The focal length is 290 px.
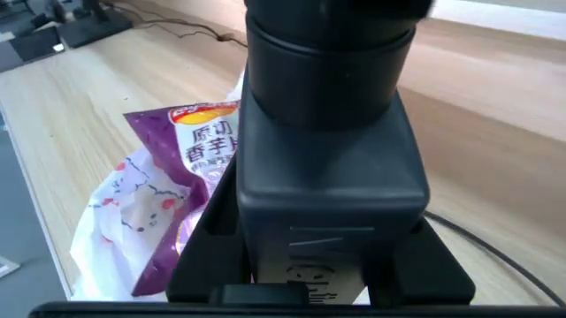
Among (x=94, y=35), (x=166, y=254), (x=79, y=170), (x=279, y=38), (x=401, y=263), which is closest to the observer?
(x=279, y=38)

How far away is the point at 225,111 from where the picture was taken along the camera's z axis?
0.945ft

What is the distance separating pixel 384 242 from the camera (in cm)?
6.6

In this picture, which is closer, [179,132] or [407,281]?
[407,281]

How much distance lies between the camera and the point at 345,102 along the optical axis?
0.06 meters

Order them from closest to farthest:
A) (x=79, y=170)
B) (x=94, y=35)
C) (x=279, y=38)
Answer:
(x=279, y=38)
(x=79, y=170)
(x=94, y=35)

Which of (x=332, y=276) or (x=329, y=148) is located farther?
(x=332, y=276)

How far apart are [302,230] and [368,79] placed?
0.110ft

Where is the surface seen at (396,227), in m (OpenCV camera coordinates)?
(0.025, 0.015, 0.062)

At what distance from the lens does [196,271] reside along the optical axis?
7.0 centimetres

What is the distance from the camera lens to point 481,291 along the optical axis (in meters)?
0.26

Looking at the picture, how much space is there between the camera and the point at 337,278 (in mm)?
84

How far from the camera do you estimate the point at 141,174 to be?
0.29 m

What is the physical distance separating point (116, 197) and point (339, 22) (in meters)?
0.28

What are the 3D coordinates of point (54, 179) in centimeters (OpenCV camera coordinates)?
(-33.5, 3.2, 42.7)

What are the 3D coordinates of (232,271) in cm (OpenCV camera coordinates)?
(-1.2, 2.8, 7.0)

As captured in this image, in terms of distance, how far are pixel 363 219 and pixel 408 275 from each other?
0.02 m

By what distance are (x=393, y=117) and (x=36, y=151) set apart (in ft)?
1.95

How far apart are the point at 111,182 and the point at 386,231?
0.935ft

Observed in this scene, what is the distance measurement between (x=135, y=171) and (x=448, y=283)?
0.29 m

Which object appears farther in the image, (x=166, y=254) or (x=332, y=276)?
(x=166, y=254)

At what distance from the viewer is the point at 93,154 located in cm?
46.3

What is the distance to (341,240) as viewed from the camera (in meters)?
0.07
